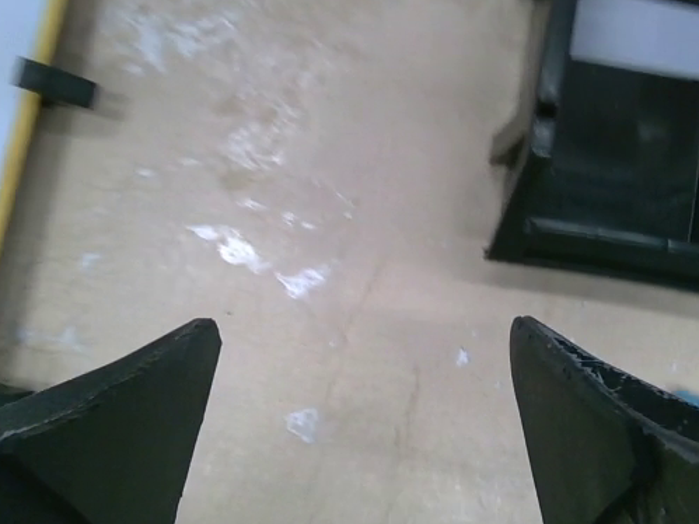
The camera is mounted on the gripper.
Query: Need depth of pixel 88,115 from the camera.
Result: approximately 11.0 inches
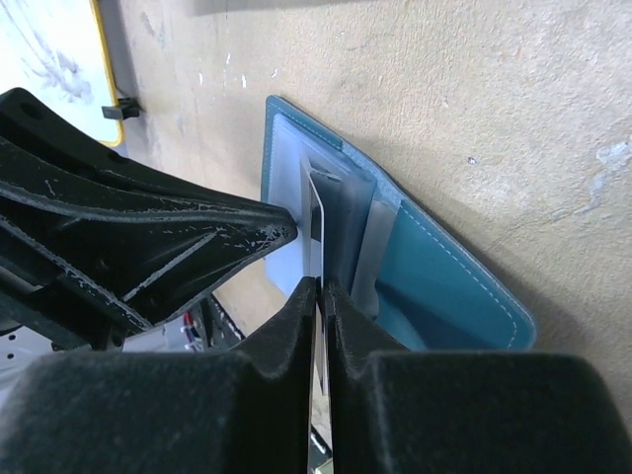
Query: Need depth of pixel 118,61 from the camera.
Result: approximately 19.0 inches
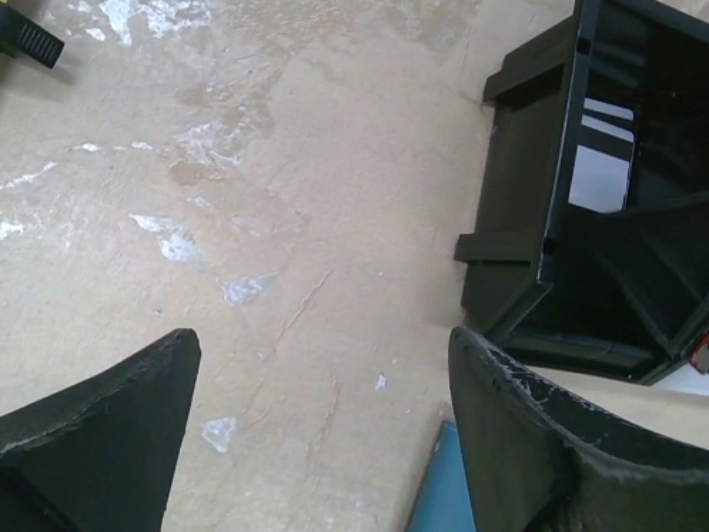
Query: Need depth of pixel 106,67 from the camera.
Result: approximately 9.9 inches
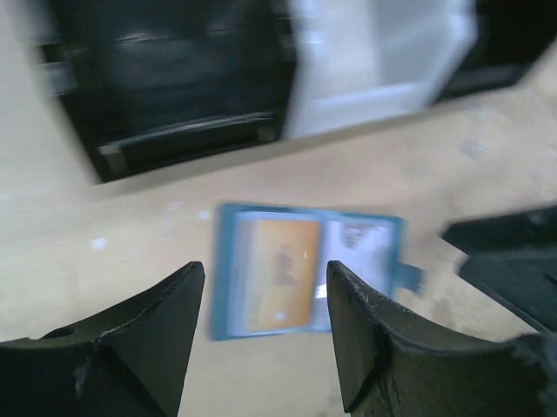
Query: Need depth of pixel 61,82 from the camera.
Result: approximately 5.7 inches
